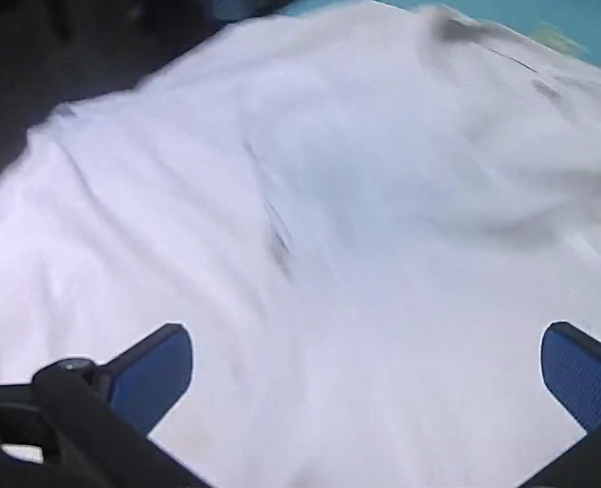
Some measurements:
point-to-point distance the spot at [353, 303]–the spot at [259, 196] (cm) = 9.0
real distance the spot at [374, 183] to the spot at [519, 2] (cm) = 32.8
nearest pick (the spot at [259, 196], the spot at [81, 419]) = spot at [81, 419]
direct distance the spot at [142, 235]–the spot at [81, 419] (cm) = 27.2
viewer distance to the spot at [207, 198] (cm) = 35.3
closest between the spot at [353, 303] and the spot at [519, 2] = spot at [353, 303]
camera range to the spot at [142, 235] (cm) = 34.0
